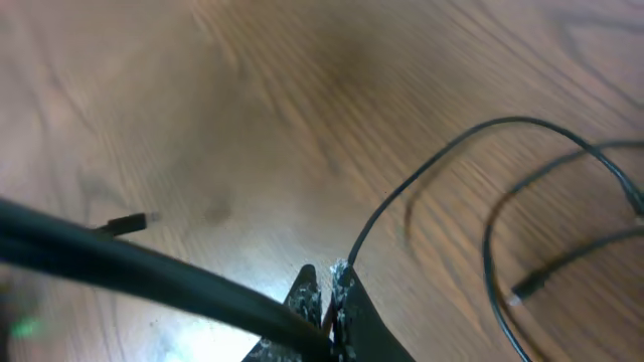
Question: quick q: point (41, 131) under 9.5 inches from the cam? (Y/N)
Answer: N

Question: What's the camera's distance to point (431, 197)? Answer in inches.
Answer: 10.7 inches from the camera.

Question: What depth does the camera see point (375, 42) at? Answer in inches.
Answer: Close to 13.2 inches.

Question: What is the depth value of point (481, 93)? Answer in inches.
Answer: It's about 11.4 inches away.

